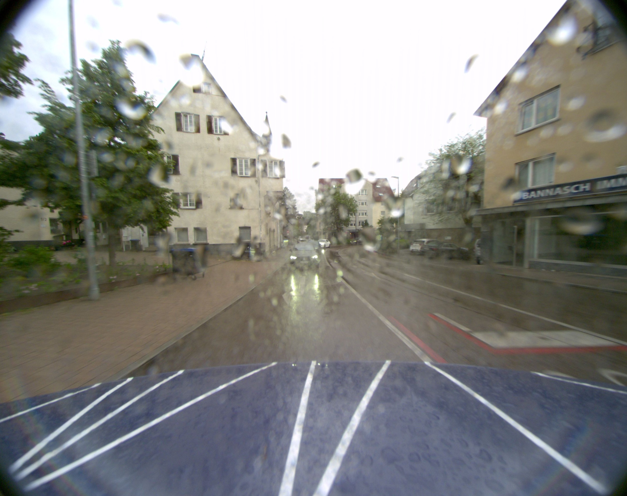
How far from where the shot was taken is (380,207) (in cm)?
6048

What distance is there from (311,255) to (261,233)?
6724 mm

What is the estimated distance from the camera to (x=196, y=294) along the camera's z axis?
292 inches

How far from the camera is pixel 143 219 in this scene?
9.00m

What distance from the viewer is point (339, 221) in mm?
50063

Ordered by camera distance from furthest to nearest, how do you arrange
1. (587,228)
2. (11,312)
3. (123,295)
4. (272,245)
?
1. (272,245)
2. (587,228)
3. (123,295)
4. (11,312)

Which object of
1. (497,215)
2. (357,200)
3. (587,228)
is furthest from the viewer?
(357,200)

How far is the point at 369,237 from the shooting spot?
54.5m

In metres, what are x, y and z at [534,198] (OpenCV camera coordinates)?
(9.83, -2.29, 9.84)

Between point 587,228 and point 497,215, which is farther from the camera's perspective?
point 587,228

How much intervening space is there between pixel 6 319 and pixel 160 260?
1032cm

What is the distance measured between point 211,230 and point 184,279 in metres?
9.87

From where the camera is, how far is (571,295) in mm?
6534

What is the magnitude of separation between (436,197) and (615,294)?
1740 centimetres

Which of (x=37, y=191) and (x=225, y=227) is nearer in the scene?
(x=37, y=191)

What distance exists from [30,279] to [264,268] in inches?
355

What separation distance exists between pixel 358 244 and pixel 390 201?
20.3 meters

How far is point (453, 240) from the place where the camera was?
75.5 feet

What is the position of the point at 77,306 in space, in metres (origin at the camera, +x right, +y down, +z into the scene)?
(-6.19, 1.45, 5.73)

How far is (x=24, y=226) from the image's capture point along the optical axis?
15.1 metres

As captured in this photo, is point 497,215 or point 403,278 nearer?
point 403,278

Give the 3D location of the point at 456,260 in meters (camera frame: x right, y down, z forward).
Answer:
(12.34, 0.87, 19.14)

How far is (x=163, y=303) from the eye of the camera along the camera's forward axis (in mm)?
6317
